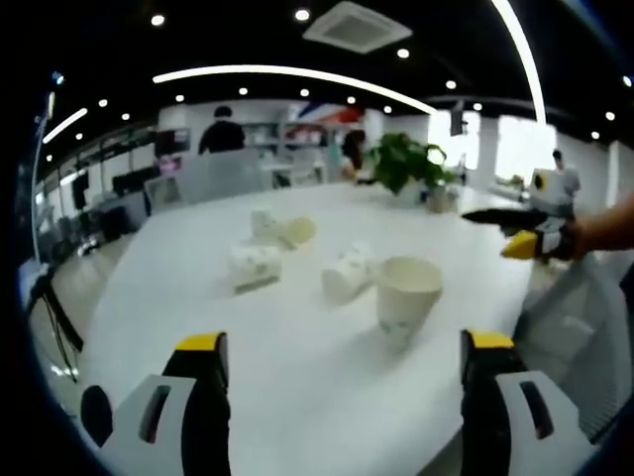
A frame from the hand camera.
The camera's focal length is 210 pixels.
For the potted plant @ (401, 164) versus the white tabletop @ (296, 397), closer to the camera is the white tabletop.
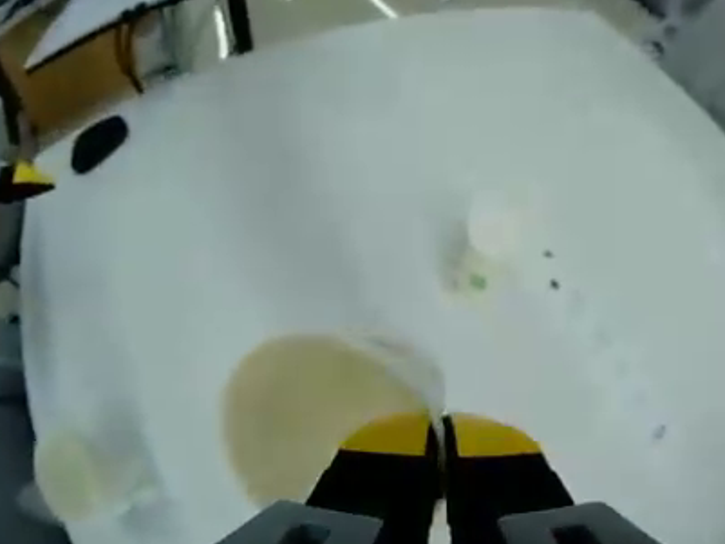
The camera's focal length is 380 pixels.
For the table @ (290, 203) versus the point at (581, 315), closer to the camera is the point at (581, 315).
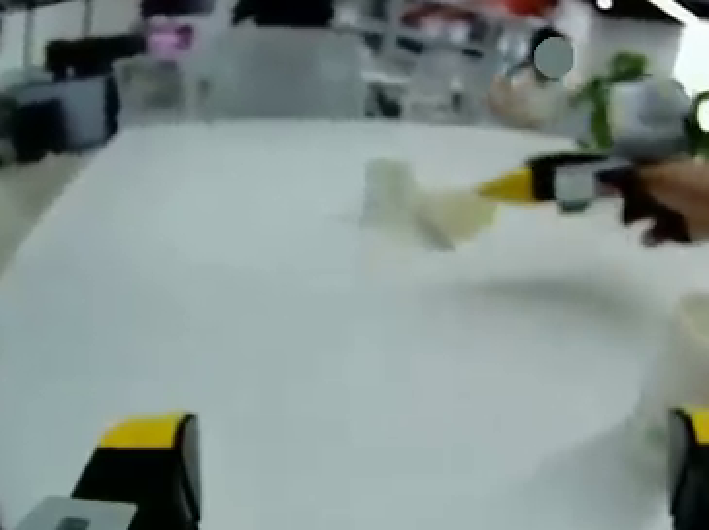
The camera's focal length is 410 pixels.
For the point at (94, 311) versus the point at (199, 383), closer to the camera is the point at (199, 383).
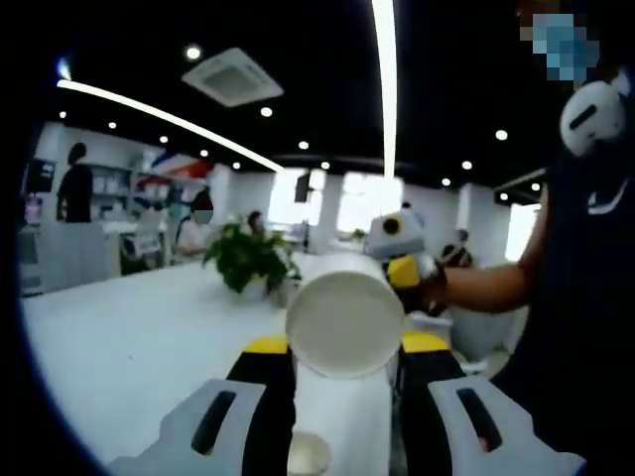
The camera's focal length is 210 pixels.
For the potted plant @ (246, 260) versus the white paper cup @ (344, 325), closer to the camera is the white paper cup.
